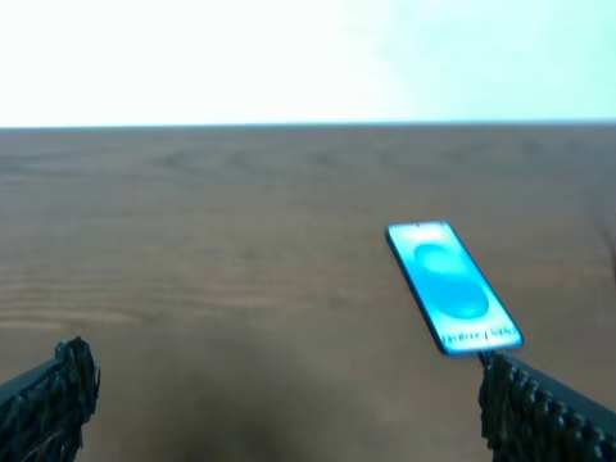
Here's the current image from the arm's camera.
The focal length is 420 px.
Only counting the approach direction, the phone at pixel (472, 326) is forward of the fingertip plane by 21.5 cm.
To be in line with the phone, the fingertips should slide 15.8 cm to the right.
